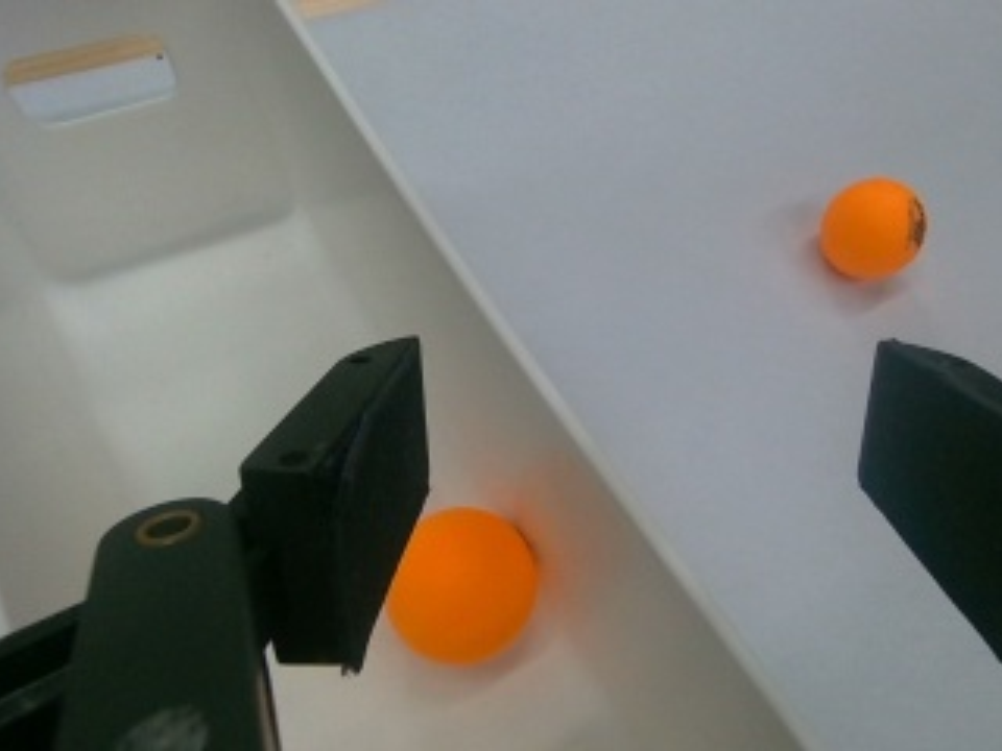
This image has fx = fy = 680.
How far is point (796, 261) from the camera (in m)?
0.289
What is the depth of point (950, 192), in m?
0.325
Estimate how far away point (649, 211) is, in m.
0.290
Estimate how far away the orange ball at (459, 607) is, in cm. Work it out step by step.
True span: about 4.0 cm
Opposite edges: (442, 661), (491, 512)
Span in the image = sqrt((491 - 442)^2 + (661 - 512)^2) = 157 px
Distance = focal length * true span / span in the image = 680 * 4.0 / 157 = 17.3 cm
